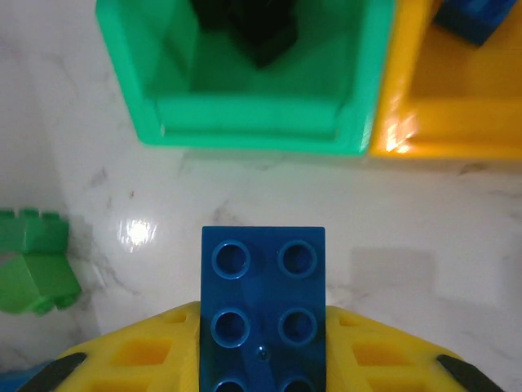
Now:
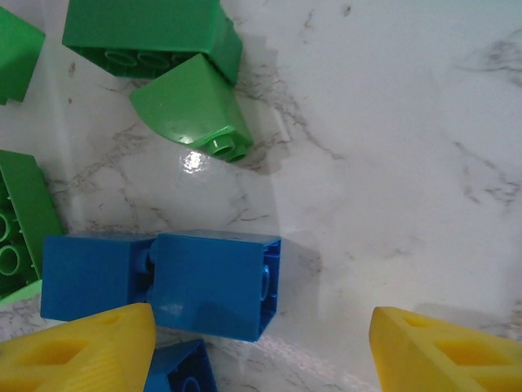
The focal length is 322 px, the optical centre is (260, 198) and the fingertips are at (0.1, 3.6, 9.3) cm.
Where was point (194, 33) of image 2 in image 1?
[14, 238]
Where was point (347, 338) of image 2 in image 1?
out of view
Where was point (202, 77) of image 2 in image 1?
[21, 268]
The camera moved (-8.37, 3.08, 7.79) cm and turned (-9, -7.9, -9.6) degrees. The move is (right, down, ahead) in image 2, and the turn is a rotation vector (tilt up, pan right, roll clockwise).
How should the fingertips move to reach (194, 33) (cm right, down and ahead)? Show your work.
In image 1: (14, 238)
Lens distortion: small
With the camera's turn undone = (14, 238) rotated by (9, 7.9, 9.6) degrees = (79, 152)
Disparity in y = 152 - 33 = 119 px
Pixels from centre = 152 - 198 = -46 px
Depth = (focal length × move down - pixels from centre × move ahead) / disparity = (322 × 3.08 - (-46) × 7.79) / 119 = (991.76 - (-358.34)) / 119 = 1350.1 / 119 = 11.3 cm
Right of the camera = (x - centre x) × depth / focal length = (194 - 260) × 11.3 / 322 = -2.3 cm
Down from the camera = (y - centre y) × depth / focal length = (33 - 198) × 11.3 / 322 = -5.8 cm
From the fingertips = (right, down, depth) - fingertips = (-2.3, -5.8, 11.3) - (0.1, 3.6, 9.3) = (-2.4, -9.4, 2.0) cm
Is that point where the fingertips would close? no
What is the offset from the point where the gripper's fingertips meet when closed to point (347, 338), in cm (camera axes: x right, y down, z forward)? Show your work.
In image 1: out of view, so can't triangulate
Depth ≈ 12.4 cm
Right of the camera = (x - centre x) × depth / focal length = (347 - 260) × 12.4 / 322 = 3.4 cm
Down from the camera = (y - centre y) × depth / focal length = (338 - 198) × 12.4 / 322 = 5.4 cm
From the fingertips = (right, down, depth) - fingertips = (3.4, 5.4, 12.4) - (0.1, 3.6, 9.3) = (3.3, 1.8, 3.1) cm
Is that point where the fingertips would close? no
